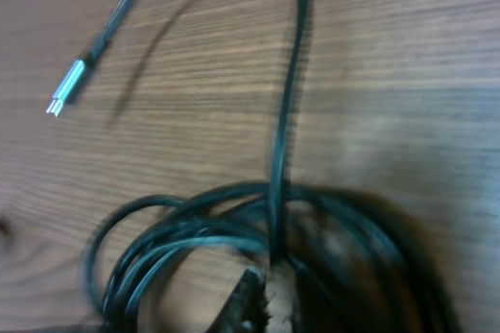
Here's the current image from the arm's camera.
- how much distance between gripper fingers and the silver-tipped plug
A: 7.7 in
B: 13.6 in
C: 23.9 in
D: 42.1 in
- A
